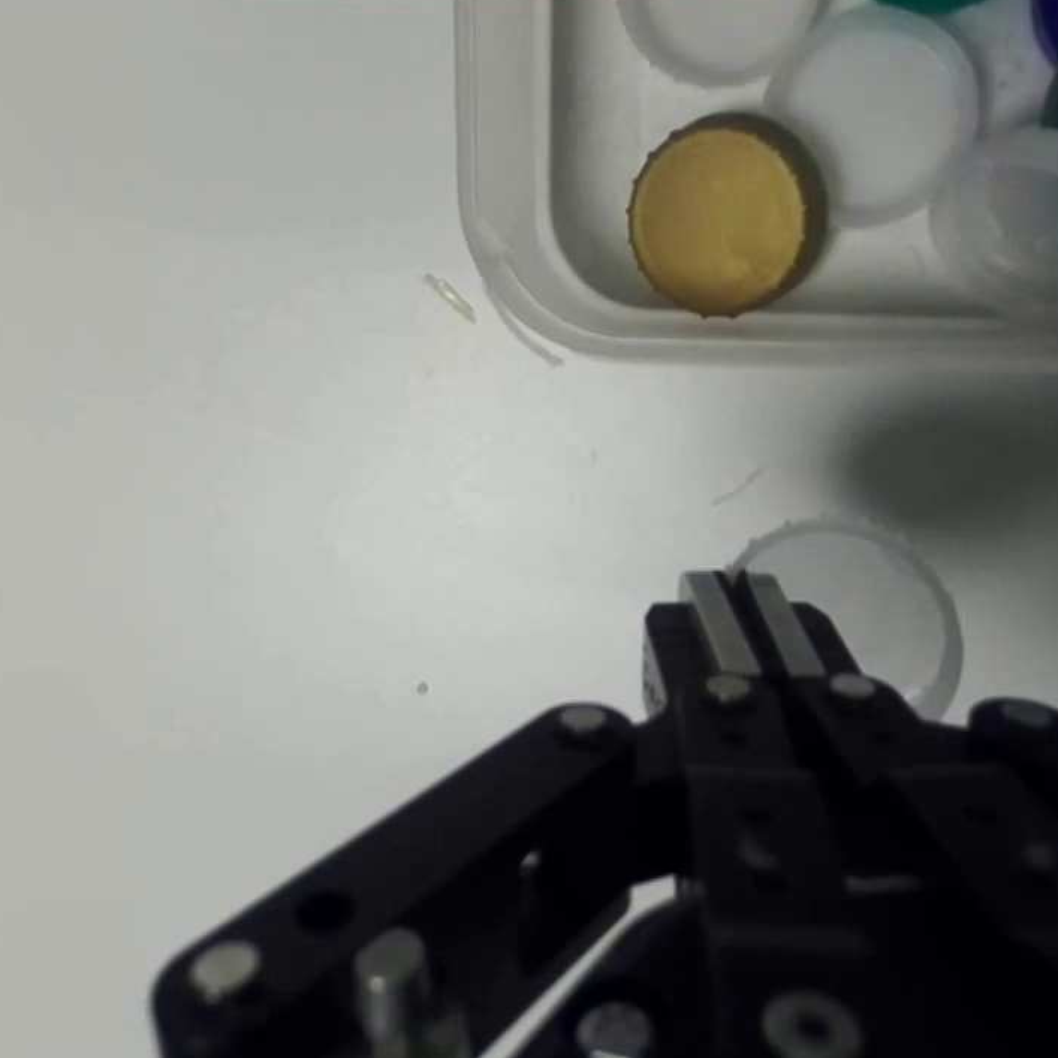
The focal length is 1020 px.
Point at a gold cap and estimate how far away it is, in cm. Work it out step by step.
Position in the image: (717, 217)
Edge pixels: (637, 261), (819, 170)
Span in the image = sqrt((819 - 637)**2 + (261 - 170)**2) = 203 px
Physical span ~ 3.9 cm
Distance = focal length * physical span / span in the image = 1020 * 3.9 / 203 = 19.6 cm
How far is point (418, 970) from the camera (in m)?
0.087
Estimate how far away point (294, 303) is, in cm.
24.5
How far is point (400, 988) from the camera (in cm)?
8.5
